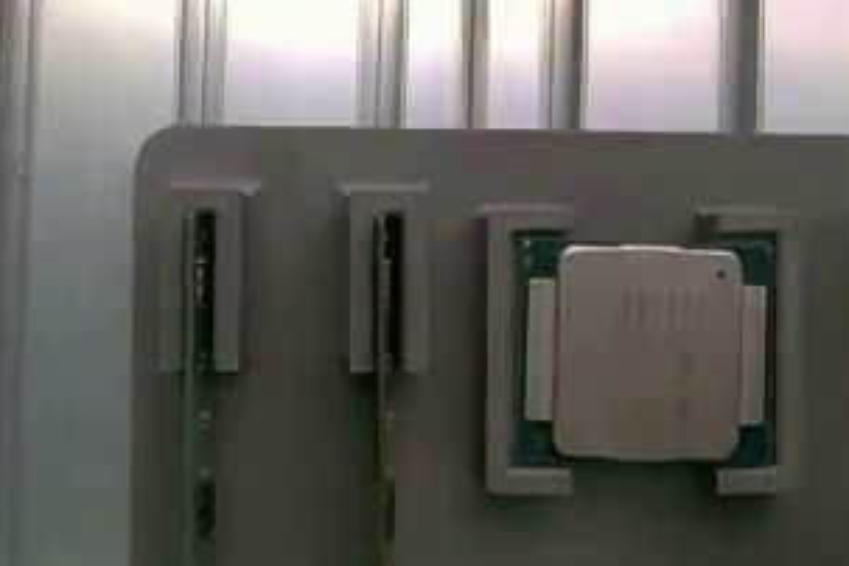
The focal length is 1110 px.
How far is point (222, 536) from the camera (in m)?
0.231
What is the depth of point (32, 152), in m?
0.239
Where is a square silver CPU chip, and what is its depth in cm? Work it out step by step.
Location: (645, 315)
Opposite edges: (646, 461), (650, 248)
Span in pixels = sqrt((650 - 646)^2 + (461 - 248)^2) = 213 px
Real span ≈ 4.3 cm
Distance from the camera = focal length * real span / span in pixels = 1110 * 4.3 / 213 = 22.4 cm
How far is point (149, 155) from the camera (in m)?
0.235
